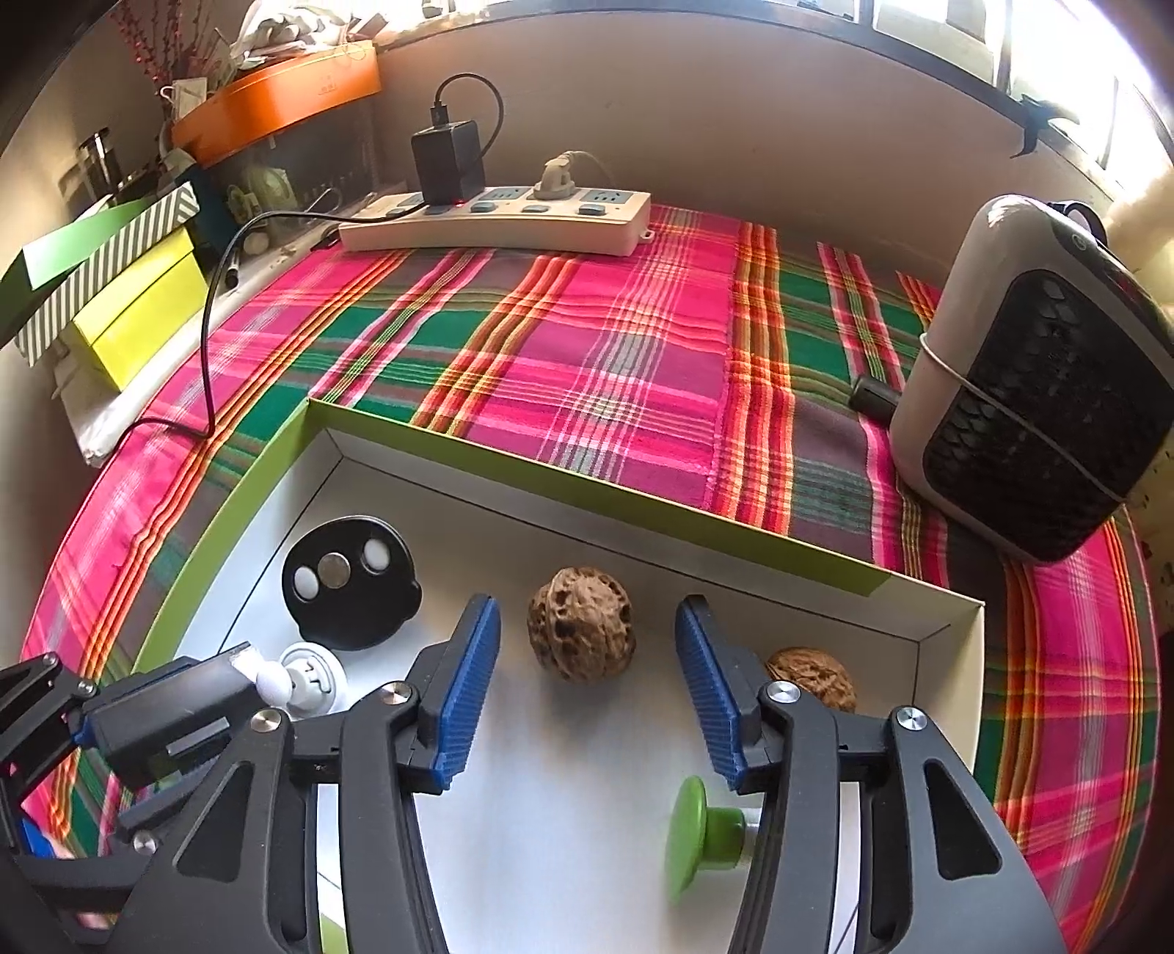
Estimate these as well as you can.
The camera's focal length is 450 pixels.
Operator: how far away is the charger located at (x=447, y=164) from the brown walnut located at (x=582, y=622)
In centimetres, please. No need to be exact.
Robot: 33 cm
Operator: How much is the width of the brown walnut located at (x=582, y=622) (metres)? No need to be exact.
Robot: 0.03 m
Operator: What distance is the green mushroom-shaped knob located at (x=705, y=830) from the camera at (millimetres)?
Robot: 77 mm
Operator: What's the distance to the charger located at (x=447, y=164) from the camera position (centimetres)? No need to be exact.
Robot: 26 cm
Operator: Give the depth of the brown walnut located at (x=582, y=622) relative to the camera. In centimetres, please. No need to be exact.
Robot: 11 cm
